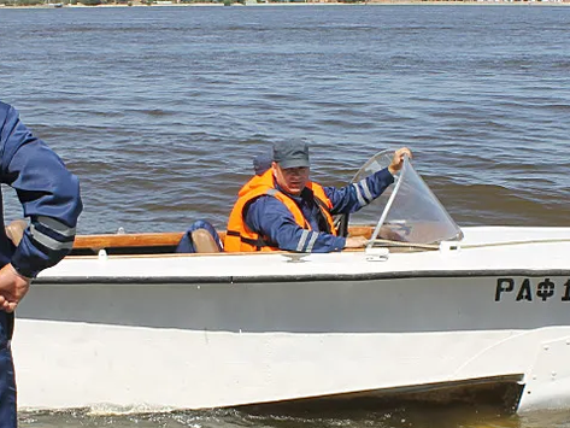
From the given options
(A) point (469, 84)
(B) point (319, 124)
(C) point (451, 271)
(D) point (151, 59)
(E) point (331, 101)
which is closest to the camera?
(C) point (451, 271)

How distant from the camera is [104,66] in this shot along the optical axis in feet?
110

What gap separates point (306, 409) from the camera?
6.02 metres

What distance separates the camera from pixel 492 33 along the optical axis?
61.1m

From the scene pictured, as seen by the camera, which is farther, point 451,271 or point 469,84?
point 469,84

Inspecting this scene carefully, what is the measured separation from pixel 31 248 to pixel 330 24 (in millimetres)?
76159

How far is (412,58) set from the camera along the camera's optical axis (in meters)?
37.6

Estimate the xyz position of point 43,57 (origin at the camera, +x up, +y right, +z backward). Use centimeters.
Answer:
(564, -870, -3917)

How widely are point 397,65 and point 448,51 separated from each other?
8810 mm

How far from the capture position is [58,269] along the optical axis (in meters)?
5.51

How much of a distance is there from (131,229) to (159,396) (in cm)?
544

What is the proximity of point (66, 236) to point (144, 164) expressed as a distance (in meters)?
12.1

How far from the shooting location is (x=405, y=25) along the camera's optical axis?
74359 mm

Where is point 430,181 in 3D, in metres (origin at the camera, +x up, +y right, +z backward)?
(0.40, 1.80, -13.62)

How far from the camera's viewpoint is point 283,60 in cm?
3624

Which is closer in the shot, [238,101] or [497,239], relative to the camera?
[497,239]

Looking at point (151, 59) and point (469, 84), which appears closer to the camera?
point (469, 84)

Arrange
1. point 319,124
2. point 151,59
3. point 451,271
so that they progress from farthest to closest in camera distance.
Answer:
point 151,59 → point 319,124 → point 451,271

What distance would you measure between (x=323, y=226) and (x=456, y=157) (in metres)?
9.45

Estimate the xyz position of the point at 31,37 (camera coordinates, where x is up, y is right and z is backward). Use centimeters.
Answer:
(918, -1323, -5678)

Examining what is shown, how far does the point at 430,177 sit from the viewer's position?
1386 cm

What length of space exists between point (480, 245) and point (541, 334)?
57 cm

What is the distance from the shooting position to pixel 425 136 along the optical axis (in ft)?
57.7
